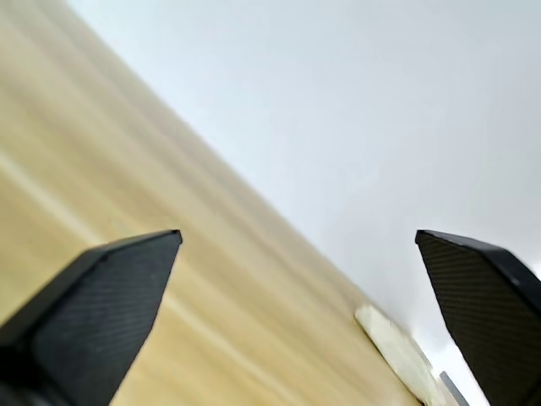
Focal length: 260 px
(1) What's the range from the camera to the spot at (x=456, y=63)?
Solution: Approximately 0.434 m.
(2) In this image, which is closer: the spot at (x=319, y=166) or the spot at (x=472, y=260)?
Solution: The spot at (x=472, y=260).
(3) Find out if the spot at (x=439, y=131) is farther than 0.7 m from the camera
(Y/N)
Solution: N.
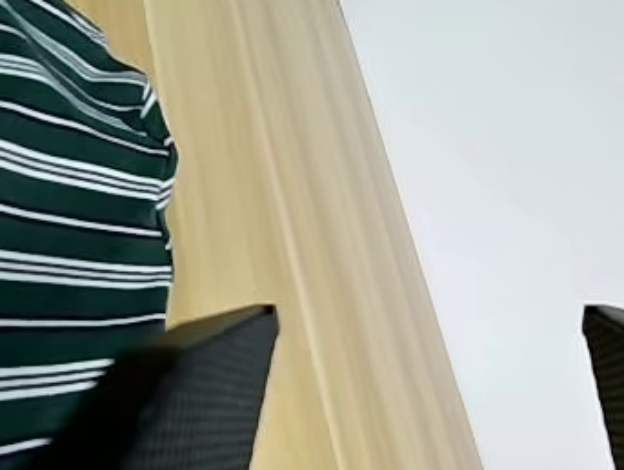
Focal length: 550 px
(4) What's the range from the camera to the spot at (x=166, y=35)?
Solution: Approximately 0.357 m.
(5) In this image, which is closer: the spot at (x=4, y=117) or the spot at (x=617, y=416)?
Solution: The spot at (x=617, y=416).
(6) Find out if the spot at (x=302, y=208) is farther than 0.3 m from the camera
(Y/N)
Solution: Y.
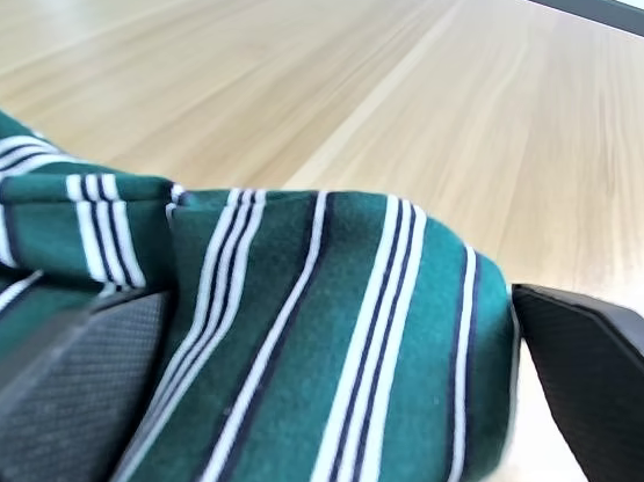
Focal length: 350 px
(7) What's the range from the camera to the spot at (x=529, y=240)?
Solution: Approximately 0.166 m.
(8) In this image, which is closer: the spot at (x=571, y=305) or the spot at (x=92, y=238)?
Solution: The spot at (x=571, y=305).
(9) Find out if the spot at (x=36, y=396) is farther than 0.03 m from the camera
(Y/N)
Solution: Y.
